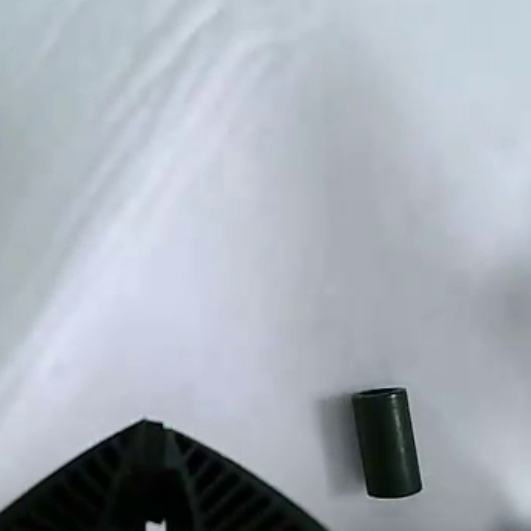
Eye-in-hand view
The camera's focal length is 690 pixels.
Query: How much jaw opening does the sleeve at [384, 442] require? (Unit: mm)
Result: 17
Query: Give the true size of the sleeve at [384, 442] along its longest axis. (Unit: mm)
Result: 36
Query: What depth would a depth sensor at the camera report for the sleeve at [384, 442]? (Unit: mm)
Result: 222
